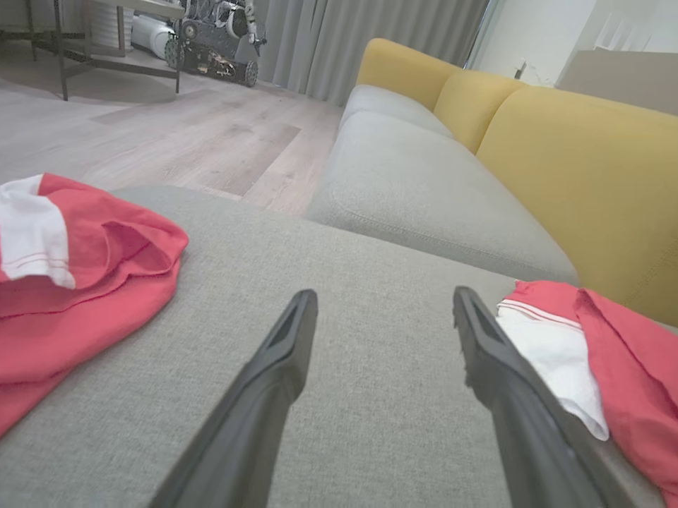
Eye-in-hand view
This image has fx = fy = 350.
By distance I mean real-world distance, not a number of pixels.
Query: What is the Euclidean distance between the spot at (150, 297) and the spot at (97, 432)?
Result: The Euclidean distance from the spot at (150, 297) to the spot at (97, 432) measures 3.6 inches.
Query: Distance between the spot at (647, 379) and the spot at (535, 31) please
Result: The distance from the spot at (647, 379) to the spot at (535, 31) is 95.1 inches.
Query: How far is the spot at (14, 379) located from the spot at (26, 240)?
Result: The vector from the spot at (14, 379) to the spot at (26, 240) has a length of 3.4 inches.
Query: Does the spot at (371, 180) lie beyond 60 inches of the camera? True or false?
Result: False
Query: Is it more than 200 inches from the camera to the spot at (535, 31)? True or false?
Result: False
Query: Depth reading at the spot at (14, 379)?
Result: The spot at (14, 379) lies at roughly 7.1 inches from the camera.
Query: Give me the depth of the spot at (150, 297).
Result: The camera sees the spot at (150, 297) at a depth of 9.8 inches.
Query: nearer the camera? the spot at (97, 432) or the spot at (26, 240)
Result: Comparing the spot at (97, 432) and the spot at (26, 240), the smaller distance from the camera belongs to the spot at (97, 432).
